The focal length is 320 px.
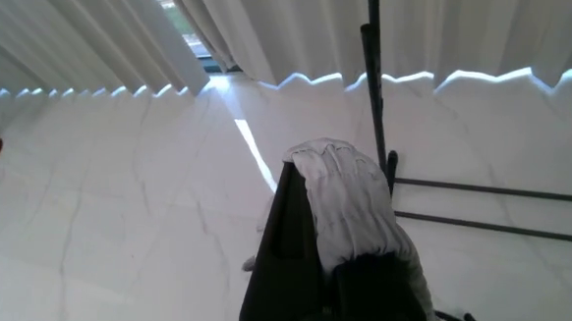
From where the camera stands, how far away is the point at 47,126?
218.4cm

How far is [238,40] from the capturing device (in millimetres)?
1660

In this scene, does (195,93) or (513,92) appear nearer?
(513,92)

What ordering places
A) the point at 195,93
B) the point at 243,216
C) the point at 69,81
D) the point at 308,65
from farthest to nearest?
1. the point at 69,81
2. the point at 195,93
3. the point at 308,65
4. the point at 243,216

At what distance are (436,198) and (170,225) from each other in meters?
1.14

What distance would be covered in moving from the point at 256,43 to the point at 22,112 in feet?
6.66

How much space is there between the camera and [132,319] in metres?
1.24

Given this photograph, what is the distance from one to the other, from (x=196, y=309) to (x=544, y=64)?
65.70 inches

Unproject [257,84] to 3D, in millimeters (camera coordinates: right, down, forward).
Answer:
(-163, -429, 1824)

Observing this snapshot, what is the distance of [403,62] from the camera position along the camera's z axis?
1477mm

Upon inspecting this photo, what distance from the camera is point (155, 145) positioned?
178.8 cm

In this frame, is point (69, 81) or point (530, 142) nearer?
point (530, 142)

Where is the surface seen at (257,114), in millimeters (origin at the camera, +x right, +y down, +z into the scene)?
(-147, -244, 1698)

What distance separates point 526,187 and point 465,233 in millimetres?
275

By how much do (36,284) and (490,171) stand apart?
2021 mm

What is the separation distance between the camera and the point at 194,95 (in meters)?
1.92

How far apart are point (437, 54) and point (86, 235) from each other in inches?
71.66

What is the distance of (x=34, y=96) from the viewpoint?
2.47 meters

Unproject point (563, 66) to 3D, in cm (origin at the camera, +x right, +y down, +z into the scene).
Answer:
(105.6, -35.9, 121.8)

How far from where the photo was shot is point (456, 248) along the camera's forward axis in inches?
42.00

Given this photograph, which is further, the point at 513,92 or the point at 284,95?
the point at 284,95

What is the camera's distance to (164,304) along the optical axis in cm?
123.7

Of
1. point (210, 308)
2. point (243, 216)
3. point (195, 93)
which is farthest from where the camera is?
point (195, 93)
